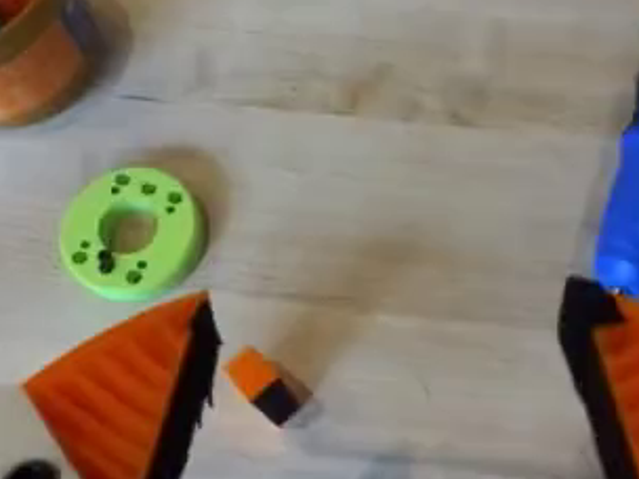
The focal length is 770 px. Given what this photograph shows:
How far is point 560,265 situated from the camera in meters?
0.481

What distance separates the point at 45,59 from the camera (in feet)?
1.671

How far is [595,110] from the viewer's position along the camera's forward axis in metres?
0.521

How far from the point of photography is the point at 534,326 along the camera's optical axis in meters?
0.468

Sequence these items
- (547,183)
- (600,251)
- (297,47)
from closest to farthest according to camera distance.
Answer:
(600,251)
(547,183)
(297,47)

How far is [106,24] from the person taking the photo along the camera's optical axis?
592 mm

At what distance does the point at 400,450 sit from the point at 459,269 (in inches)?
4.71

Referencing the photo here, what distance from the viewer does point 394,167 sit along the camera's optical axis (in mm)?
520

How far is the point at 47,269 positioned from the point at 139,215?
70 millimetres

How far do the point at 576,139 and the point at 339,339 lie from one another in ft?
0.691

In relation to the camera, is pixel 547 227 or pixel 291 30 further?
pixel 291 30

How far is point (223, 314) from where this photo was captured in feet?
1.618

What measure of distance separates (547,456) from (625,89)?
0.851 feet

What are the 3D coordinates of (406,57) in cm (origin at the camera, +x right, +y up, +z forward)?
(6.3, 13.0, 55.3)

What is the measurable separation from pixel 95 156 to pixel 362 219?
0.630 ft

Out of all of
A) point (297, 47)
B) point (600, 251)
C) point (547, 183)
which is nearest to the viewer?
point (600, 251)

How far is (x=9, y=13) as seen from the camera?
0.518 meters

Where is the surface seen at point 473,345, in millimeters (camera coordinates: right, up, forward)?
(95, -66, 467)

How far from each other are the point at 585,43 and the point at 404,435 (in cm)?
30.6

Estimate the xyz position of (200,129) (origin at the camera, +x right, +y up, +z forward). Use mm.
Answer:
(-82, 77, 547)

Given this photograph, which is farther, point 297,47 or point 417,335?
point 297,47

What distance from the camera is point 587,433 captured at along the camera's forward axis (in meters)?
0.440
